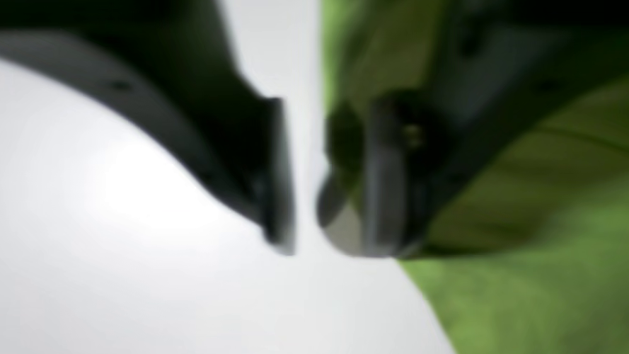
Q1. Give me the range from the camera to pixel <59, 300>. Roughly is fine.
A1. 14 cm

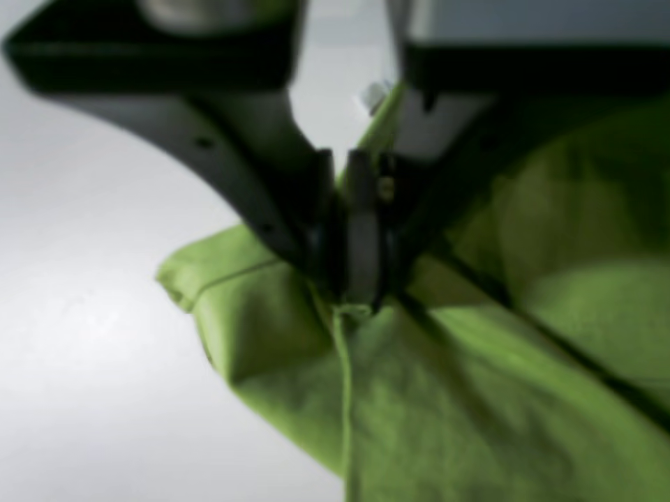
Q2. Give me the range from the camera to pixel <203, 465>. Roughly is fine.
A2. 12 cm

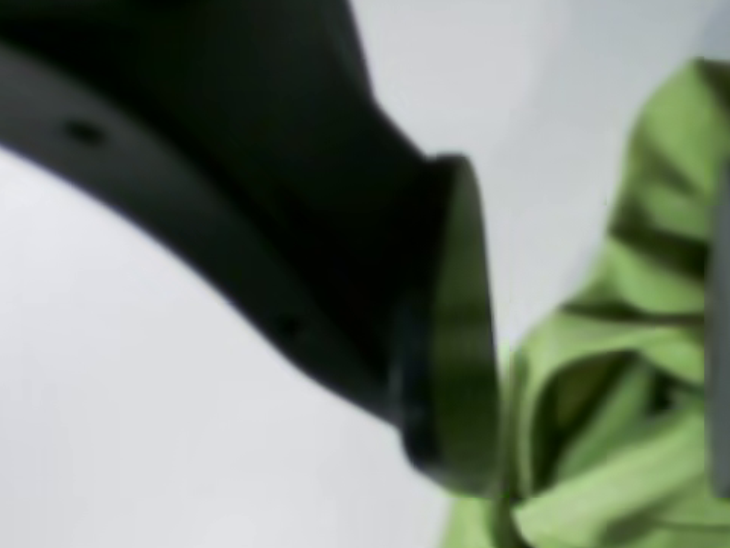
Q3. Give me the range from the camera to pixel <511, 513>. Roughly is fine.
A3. 19 cm

